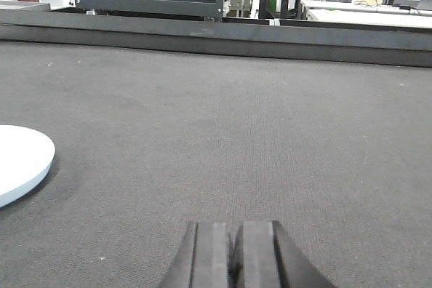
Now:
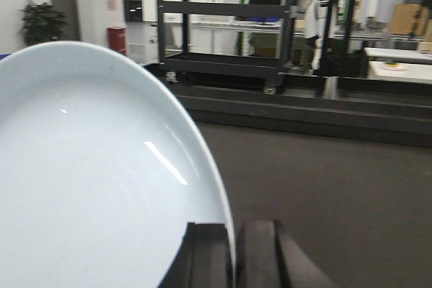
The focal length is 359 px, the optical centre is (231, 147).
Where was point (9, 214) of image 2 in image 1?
out of view
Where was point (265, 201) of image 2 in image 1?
[223, 115]
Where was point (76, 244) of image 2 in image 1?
out of view
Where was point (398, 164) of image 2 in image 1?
[365, 78]
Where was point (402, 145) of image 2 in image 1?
[363, 64]
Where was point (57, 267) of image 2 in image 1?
out of view
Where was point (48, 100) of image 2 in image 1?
out of view
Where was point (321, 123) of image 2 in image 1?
[275, 44]
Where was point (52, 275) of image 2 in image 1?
out of view
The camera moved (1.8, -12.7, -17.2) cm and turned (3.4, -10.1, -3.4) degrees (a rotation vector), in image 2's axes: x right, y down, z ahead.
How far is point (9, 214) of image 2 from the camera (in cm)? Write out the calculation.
Match in image 1: out of view, so can't triangulate
Depth by eye ~ 17.9 cm
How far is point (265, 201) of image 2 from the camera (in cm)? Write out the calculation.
Match in image 1: (223, 115)
Lens distortion: small
With the camera's turn undone = (223, 115) rotated by (-3.4, 10.1, 3.4) degrees = (288, 138)
Parallax in y = 138 - 201 = -63 px
Pixels from centre = 138 - 147 = -9 px
Depth = (focal length * move down - pixels from centre * move ahead) / parallax = (359 * (-12.7) - (-9) * (-17.2)) / (-63) = (-4559.3 - 154.8) / (-63) = -4714.1 / (-63) = 74.8 cm
